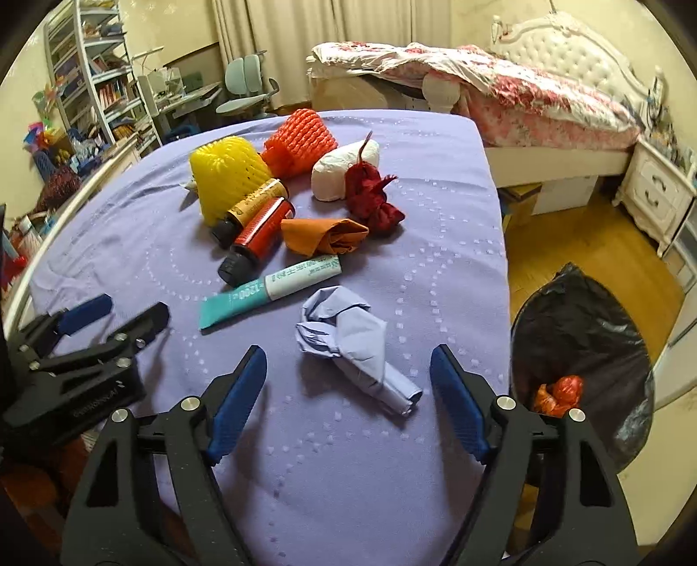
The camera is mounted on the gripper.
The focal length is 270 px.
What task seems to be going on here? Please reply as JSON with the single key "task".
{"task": "clearing items from the table into the bin"}
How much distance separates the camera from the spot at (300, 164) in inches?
Depth: 8.7 inches.
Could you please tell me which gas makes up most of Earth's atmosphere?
Nitrogen
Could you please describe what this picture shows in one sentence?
A wrist or hand-held camera looks over a table with a purple cloth holding a tube, small bottles, foam netting and crumpled items, with black and blue gripper fingers in front and a bed, a chair and shelves in the background.
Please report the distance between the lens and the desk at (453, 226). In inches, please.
6.9 inches from the camera.
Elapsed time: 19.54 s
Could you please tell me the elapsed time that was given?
19.54 s
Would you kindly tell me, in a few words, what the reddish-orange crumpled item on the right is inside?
A bin with a black liner
